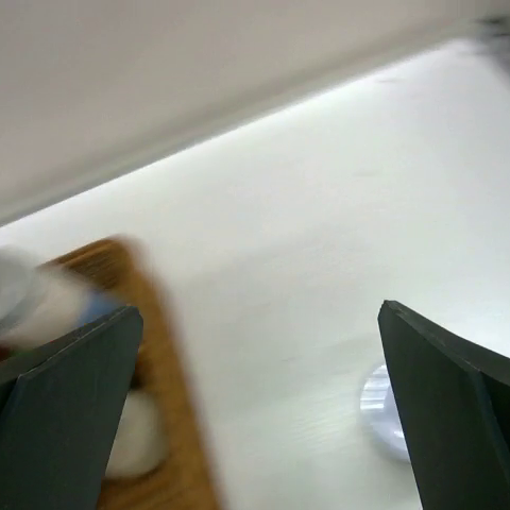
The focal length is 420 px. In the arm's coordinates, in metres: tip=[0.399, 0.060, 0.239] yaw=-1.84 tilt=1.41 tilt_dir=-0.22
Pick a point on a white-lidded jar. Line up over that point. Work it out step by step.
White-lidded jar: at (19, 305)
Spot straight below the gripper: (339, 418)
Gap right in the picture ~ -0.180 m
Gap up in the picture ~ 0.052 m
Picture right, in the arm's axes = (cos(yaw), sin(yaw)) = (cos(-1.84), sin(-1.84)) = (-0.266, -0.964)
Picture up, in the arm's axes = (-sin(yaw), cos(yaw)) = (0.964, -0.266)
Move = gap right * picture right + gap up * picture up = -0.180 * (-0.266, -0.964) + 0.052 * (0.964, -0.266) = (0.098, 0.160) m
Goal = tip + move = (0.399, 0.060) + (0.098, 0.160) = (0.497, 0.220) m
Length of the move = sqrt(0.098**2 + 0.160**2) = 0.188 m
Already lined up (within 0.02 m)? 0.188 >= 0.02, so no
